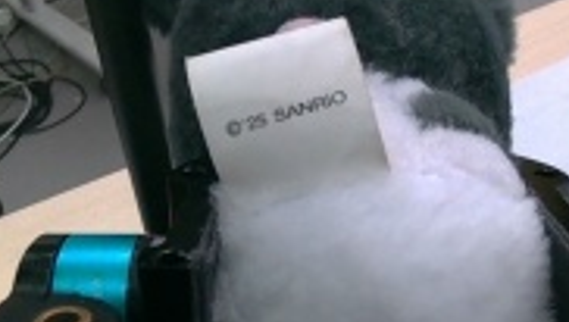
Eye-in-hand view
[INFO] the white label near [282, 107] range from camera (meters): 0.085
[INFO] the spot at [558, 161] range from camera (meters): 0.298
[INFO] the spot at [429, 239] range from camera (meters): 0.080
